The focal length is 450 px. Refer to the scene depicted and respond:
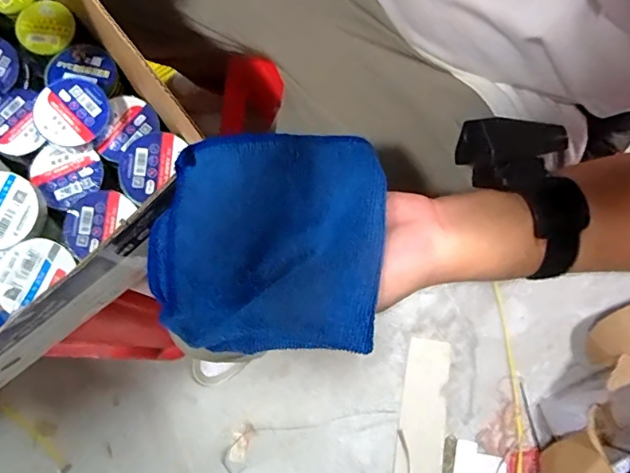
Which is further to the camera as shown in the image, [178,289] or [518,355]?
[518,355]

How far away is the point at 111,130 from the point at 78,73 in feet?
0.222

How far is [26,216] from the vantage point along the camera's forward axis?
37.3cm

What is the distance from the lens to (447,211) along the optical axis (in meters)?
0.293

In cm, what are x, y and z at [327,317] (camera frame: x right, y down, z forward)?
(0.6, 4.3, 24.4)

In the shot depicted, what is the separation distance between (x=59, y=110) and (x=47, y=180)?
6.5 centimetres

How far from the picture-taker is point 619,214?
11.97 inches

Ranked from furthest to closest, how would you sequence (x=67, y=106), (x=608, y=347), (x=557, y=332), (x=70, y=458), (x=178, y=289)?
(x=557, y=332)
(x=608, y=347)
(x=70, y=458)
(x=67, y=106)
(x=178, y=289)

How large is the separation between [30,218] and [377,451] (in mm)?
775

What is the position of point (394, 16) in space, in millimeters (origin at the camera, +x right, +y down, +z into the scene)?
(63, -178, 379)

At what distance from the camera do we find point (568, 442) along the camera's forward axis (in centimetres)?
88.8

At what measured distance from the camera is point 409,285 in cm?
26.9

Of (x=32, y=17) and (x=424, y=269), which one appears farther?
(x=32, y=17)

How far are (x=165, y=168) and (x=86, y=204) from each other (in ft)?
0.256

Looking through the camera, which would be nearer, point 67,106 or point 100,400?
point 67,106

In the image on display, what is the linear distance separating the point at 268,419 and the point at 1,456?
515 millimetres

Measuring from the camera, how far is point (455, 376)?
936mm

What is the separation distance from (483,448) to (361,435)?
0.245m

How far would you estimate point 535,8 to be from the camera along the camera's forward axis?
0.285 meters

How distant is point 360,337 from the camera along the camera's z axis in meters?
0.243

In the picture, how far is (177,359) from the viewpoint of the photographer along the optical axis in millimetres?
881

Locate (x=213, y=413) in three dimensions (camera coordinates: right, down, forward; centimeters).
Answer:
(-19.7, 34.3, 85.8)

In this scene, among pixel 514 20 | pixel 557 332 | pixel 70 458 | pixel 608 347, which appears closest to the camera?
pixel 514 20
